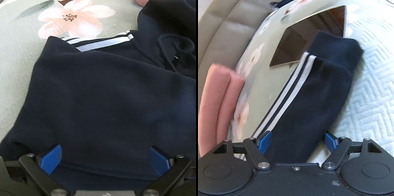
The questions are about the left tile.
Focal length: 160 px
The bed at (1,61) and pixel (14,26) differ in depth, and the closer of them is the bed at (1,61).
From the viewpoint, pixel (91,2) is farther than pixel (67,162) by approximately 224 millimetres.
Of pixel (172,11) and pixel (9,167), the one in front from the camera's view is pixel (9,167).
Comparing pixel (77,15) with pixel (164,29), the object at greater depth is pixel (77,15).
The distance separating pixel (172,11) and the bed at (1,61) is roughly 372 millimetres.
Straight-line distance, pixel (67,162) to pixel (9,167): 103 millimetres.
